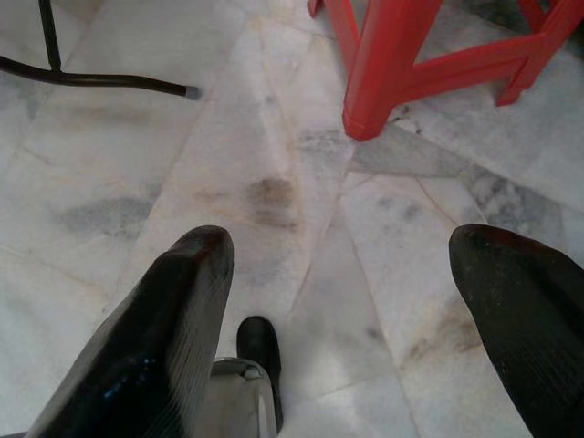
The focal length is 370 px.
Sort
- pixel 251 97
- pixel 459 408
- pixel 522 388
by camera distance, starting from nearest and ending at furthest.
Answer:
pixel 522 388, pixel 459 408, pixel 251 97

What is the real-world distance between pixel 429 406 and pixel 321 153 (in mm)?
483

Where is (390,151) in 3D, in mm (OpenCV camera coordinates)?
(187, -126, 705)

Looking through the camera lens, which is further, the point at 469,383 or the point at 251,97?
the point at 251,97

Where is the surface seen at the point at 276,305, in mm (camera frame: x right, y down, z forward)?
(-30, 157, 660)

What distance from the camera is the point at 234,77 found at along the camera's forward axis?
75.9cm

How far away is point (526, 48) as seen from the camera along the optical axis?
56.1cm

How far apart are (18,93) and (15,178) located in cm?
19.5

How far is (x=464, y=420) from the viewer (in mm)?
611

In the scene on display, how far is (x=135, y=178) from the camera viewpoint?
2.378ft

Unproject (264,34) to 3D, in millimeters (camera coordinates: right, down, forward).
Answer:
(-61, -390, 777)

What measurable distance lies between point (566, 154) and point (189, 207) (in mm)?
724

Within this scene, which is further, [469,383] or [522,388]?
[469,383]

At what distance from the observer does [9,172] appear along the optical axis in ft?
2.45

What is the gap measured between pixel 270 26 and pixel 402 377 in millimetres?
735

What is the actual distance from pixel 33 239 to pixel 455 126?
851mm

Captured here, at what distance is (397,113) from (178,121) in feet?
1.44

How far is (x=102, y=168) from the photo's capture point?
73.3cm

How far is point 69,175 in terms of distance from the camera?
2.410ft

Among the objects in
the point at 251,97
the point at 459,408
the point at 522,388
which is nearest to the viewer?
the point at 522,388

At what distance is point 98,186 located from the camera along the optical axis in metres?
0.73

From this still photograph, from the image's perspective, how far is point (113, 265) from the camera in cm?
69.2

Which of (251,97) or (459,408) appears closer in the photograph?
(459,408)
